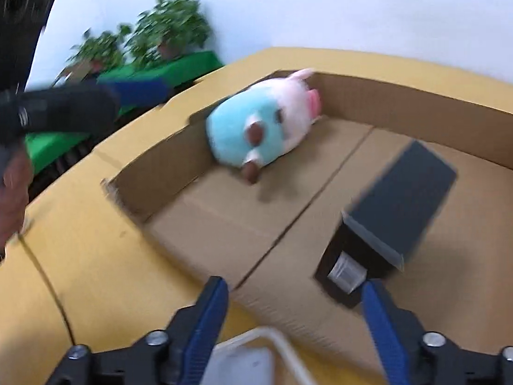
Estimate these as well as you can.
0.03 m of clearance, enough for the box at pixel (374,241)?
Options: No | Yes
No

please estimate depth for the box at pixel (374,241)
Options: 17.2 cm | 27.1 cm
17.2 cm

